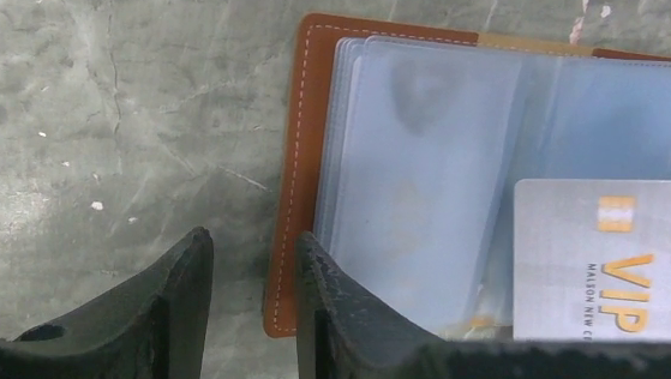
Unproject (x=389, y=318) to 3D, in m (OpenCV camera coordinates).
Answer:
(0.009, 0.021, 0.087)

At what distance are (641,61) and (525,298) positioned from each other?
8.6 centimetres

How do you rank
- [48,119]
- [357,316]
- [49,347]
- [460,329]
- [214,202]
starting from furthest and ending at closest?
[460,329] → [214,202] → [48,119] → [357,316] → [49,347]

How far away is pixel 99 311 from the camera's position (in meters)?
0.082

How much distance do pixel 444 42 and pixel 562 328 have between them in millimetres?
98

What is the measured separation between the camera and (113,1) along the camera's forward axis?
133 mm

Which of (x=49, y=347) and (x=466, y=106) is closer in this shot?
(x=49, y=347)

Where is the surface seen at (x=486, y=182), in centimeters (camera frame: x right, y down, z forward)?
(4.8, -0.2, 17.3)

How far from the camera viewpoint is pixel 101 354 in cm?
5.9

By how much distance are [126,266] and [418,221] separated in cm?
9.3

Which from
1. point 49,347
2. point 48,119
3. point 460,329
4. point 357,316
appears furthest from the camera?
point 460,329

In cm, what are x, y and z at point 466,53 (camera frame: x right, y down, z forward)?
(3.8, -4.1, 15.8)

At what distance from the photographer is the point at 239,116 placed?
0.503 ft

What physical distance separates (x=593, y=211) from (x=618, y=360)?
0.457 feet

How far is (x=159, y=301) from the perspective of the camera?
0.088 metres

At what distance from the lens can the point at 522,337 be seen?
180 millimetres

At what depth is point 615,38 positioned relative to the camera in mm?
186

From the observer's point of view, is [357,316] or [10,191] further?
[10,191]

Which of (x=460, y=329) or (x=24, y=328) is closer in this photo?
(x=24, y=328)

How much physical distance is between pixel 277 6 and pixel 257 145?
0.041 metres

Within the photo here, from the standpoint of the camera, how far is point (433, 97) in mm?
157

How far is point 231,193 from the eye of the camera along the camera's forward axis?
0.160m

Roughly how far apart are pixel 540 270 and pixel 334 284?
0.096 m
